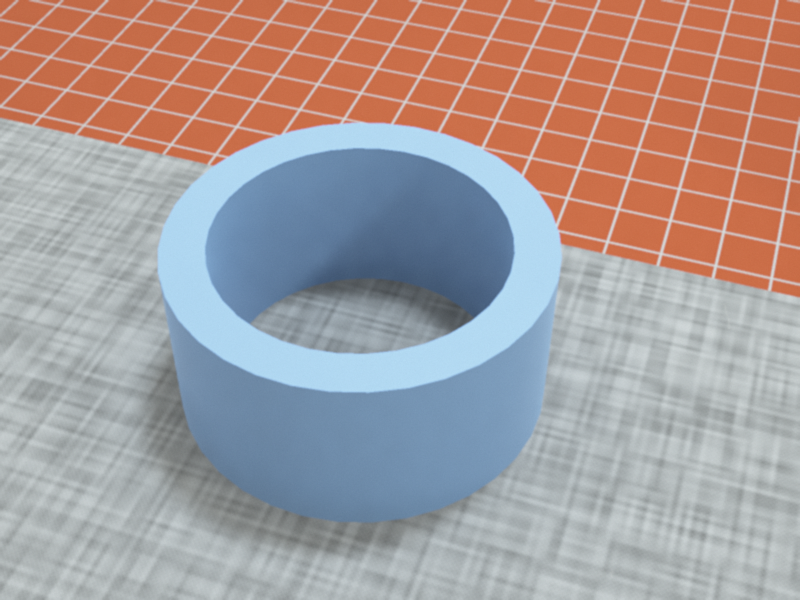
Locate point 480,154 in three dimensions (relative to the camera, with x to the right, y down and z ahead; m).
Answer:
(0.022, -0.039, 0.320)

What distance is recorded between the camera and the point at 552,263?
290mm

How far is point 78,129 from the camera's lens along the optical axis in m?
1.424

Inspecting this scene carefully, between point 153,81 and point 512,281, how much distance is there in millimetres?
1285

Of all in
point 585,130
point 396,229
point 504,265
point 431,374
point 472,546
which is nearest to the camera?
point 431,374

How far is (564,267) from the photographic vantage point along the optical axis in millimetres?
360

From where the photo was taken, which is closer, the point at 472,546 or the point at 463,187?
the point at 472,546

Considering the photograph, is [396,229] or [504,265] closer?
[504,265]

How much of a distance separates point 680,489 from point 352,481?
0.084 metres

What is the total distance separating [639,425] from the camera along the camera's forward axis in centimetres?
31.6

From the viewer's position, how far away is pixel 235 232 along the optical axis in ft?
1.038

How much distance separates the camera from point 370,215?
1.111ft

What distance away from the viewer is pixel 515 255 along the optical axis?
29.2 centimetres

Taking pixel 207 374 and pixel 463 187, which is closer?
pixel 207 374

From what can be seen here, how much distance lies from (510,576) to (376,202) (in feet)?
0.365

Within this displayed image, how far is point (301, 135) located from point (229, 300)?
49 mm

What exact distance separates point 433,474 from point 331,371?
0.041m

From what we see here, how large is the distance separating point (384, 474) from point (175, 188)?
14.7 centimetres

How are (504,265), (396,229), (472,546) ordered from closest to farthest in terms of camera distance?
1. (472,546)
2. (504,265)
3. (396,229)

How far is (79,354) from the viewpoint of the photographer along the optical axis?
1.093 ft

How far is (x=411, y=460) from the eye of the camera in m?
0.279

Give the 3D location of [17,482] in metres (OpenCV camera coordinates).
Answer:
(-0.096, 0.046, 0.301)

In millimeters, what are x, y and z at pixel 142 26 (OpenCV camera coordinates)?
(-341, -362, 1588)
